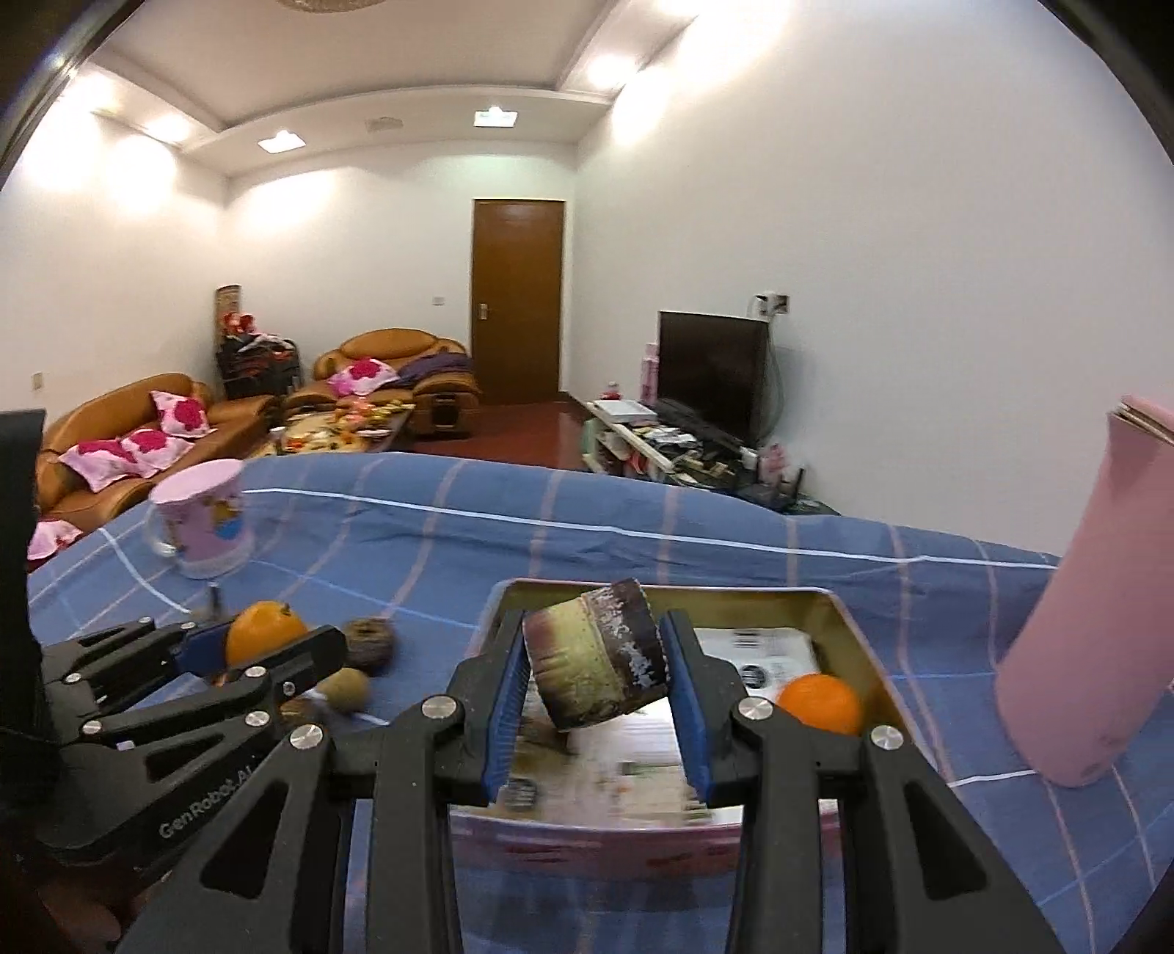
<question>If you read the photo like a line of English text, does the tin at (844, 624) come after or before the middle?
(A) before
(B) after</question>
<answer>B</answer>
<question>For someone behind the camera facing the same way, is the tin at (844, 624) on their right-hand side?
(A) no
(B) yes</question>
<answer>B</answer>
